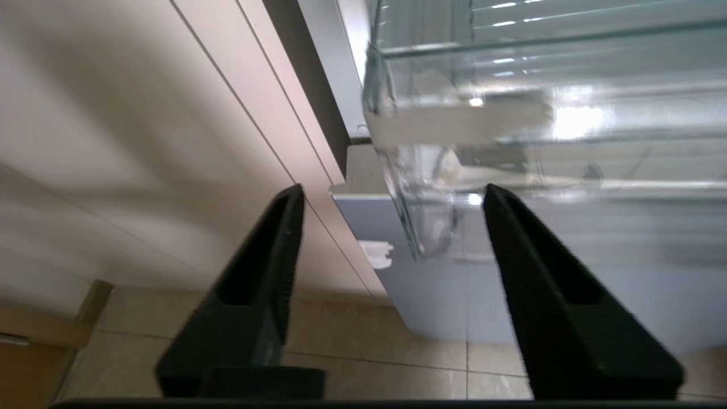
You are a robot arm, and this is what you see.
- more distant: pixel column 522, row 391 or pixel column 473, row 266: pixel column 522, row 391
- more distant: pixel column 666, row 242 or pixel column 618, row 272: pixel column 618, row 272
- more distant: pixel column 601, row 221 or pixel column 458, row 28: pixel column 601, row 221
- depth to pixel column 712, row 225: 30.0 cm
- pixel column 712, row 225 → pixel column 666, row 242 length: 4.2 cm
- straight-line distance pixel column 601, row 221 to pixel column 522, row 391: 77.7 cm
